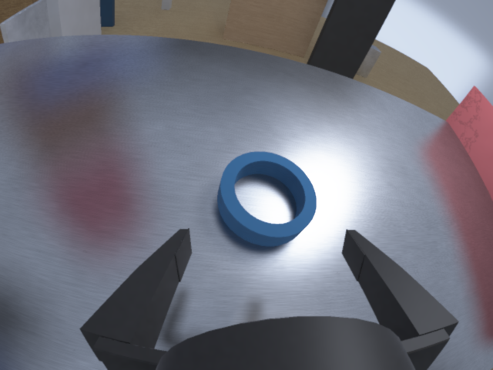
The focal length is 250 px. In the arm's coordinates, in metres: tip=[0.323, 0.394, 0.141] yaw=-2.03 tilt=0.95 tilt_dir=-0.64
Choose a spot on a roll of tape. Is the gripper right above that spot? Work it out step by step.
Roll of tape: at (276, 170)
Where the gripper would land if lowered vertically: (237, 278)
Gap right in the image ≈ 0.038 m
Gap up in the image ≈ 0.124 m
Image right, in the arm's axes = (cos(yaw), sin(yaw)) = (cos(-2.03), sin(-2.03)) = (-0.443, -0.896)
Image up, in the arm's axes = (-sin(yaw), cos(yaw)) = (0.896, -0.443)
Move = gap right × image right + gap up × image up = 0.038 × (-0.443, -0.896) + 0.124 × (0.896, -0.443) = (0.094, -0.089) m
New position = tip + move = (0.323, 0.394) + (0.094, -0.089) = (0.417, 0.305) m
Distance to move = √(0.094² + (-0.089)²) = 0.129 m
Lined up (within 0.02 m)? 0.129 ≥ 0.02, so no
